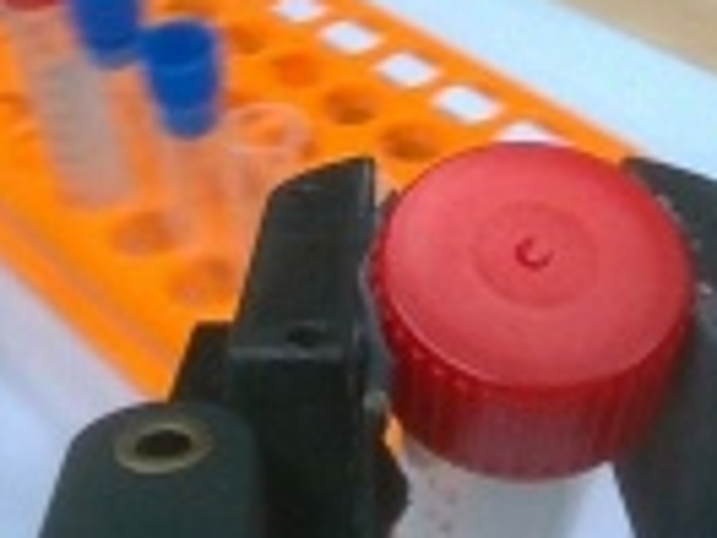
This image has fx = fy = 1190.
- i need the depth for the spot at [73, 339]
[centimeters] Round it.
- It's 32 cm away.
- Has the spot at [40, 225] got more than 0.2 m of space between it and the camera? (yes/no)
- Yes.
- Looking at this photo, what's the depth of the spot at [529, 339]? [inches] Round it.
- I'd estimate 3 in.
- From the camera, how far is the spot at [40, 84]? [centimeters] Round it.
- 26 cm, roughly.
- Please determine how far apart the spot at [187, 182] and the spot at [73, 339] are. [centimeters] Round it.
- Around 10 cm.
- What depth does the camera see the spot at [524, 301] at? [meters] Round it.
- The camera is 0.07 m from the spot at [524, 301].
